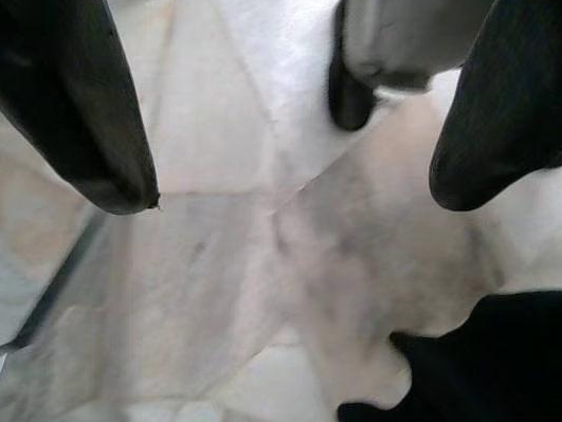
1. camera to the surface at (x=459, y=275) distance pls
About 61cm from the camera.
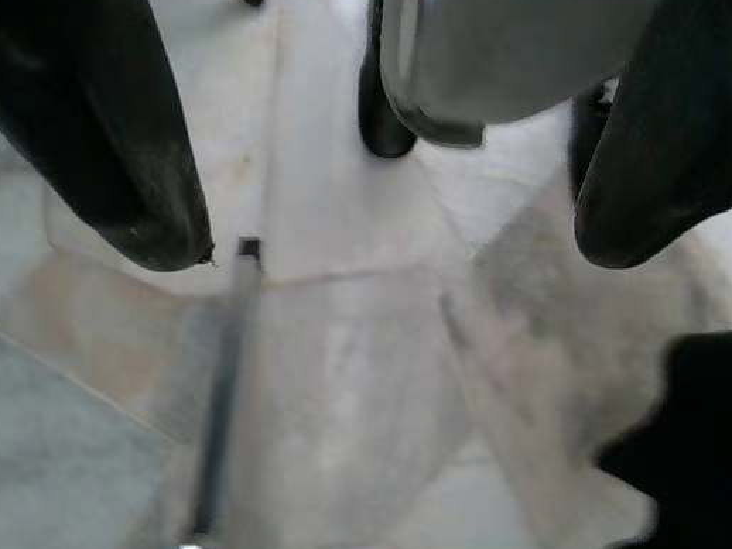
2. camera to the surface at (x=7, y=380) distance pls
About 59cm from the camera.
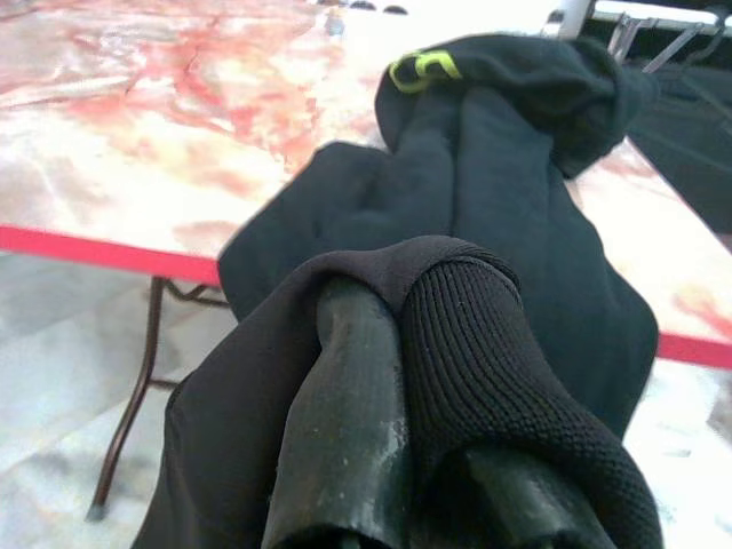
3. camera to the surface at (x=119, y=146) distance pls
About 33cm from the camera.
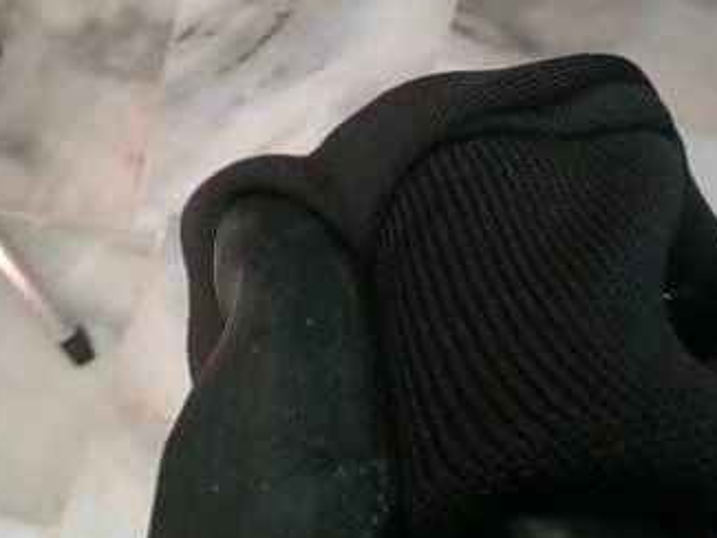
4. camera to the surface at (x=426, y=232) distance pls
About 7cm from the camera.
